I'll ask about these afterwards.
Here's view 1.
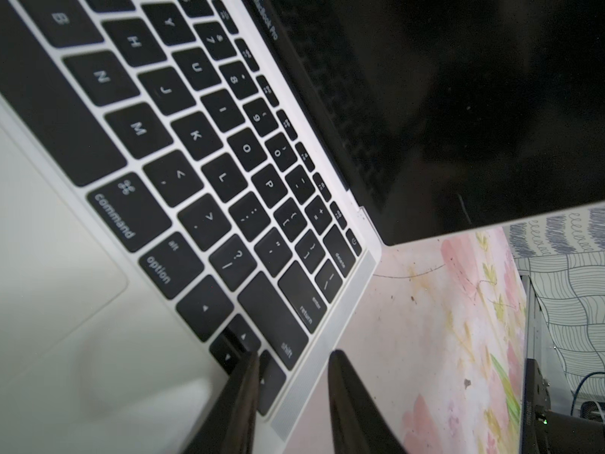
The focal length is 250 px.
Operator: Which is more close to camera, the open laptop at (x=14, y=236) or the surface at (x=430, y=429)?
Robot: The open laptop at (x=14, y=236) is in front.
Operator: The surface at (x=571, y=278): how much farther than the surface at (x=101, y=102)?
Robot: Depth difference is 436 mm.
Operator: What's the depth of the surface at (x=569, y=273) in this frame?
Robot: 518 mm from the camera.
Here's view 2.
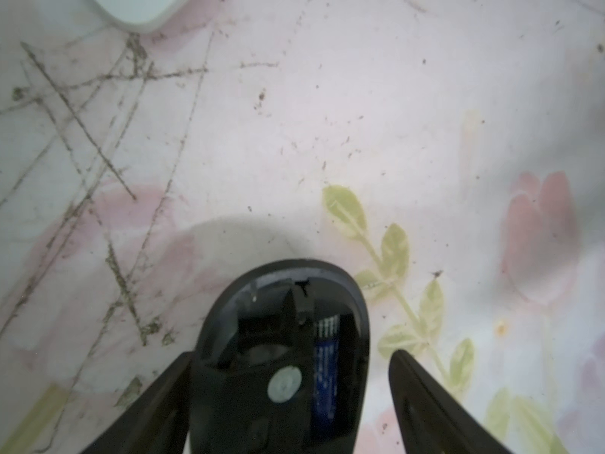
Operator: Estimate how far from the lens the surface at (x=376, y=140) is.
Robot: It's 110 mm away.
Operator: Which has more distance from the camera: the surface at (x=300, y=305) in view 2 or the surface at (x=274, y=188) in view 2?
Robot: The surface at (x=274, y=188) in view 2 is the more distant one.
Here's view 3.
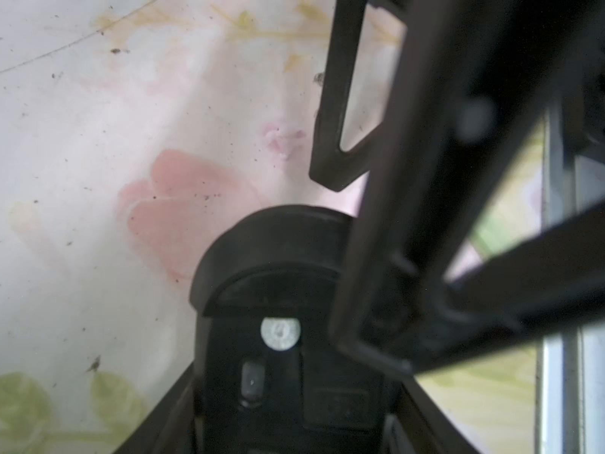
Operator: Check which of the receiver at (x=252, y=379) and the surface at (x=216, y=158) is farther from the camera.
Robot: The surface at (x=216, y=158), it's more distant.
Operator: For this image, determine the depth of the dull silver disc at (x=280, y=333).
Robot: 65 mm.
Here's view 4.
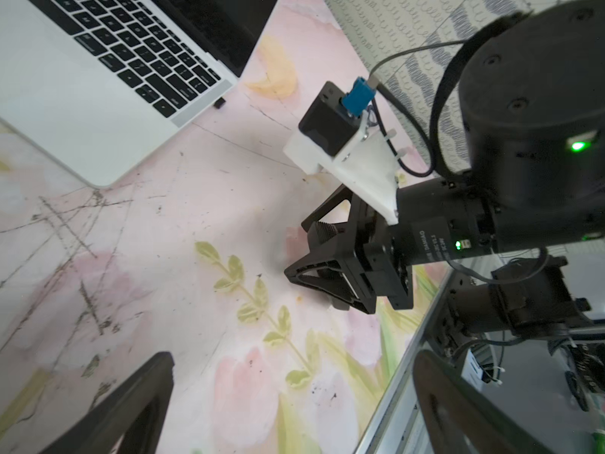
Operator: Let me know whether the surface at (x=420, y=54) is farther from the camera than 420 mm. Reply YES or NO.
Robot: YES
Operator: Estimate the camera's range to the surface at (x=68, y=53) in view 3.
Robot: Roughly 126 mm from the viewpoint.
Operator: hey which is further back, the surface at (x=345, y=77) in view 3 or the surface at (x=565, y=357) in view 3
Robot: The surface at (x=565, y=357) in view 3 is further.
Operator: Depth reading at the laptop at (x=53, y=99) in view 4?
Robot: The camera is 199 mm from the laptop at (x=53, y=99) in view 4.
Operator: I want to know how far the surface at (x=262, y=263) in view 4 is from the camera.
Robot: About 259 mm from the camera.
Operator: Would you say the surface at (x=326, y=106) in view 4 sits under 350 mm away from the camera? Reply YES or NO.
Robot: YES
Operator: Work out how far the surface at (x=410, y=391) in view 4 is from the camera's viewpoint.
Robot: It's roughly 313 mm from the lens.
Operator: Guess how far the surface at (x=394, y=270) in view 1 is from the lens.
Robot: It's about 203 mm away.
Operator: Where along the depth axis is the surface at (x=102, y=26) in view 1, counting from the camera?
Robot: About 86 mm.
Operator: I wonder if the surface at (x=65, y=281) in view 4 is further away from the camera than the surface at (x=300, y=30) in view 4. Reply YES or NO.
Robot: NO
